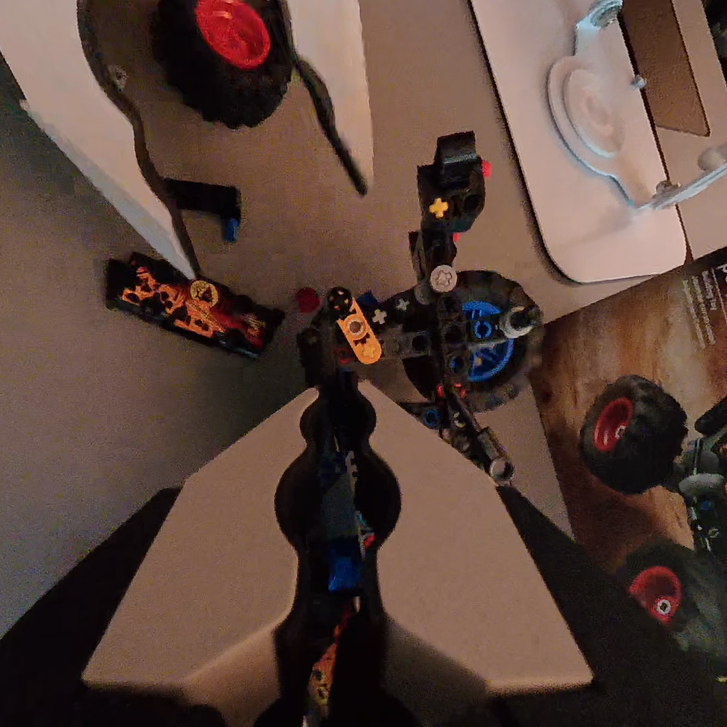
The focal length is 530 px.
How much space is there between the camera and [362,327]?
15.3 centimetres

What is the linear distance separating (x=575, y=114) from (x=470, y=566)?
0.373 meters

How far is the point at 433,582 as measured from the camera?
0.240 feet

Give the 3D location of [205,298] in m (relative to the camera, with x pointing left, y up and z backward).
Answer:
(0.061, 0.023, -0.205)

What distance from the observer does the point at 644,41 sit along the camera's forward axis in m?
0.489

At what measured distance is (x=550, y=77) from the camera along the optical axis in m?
0.380

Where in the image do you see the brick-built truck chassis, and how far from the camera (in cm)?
(426, 325), 15.8 cm

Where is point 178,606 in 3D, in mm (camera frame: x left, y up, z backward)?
(26, -34, -67)

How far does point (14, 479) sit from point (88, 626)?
0.123 meters

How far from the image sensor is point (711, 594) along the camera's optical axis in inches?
9.09

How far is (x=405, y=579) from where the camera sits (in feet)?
0.241

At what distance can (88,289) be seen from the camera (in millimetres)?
192

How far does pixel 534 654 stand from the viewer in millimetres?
63

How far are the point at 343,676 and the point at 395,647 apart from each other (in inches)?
2.82
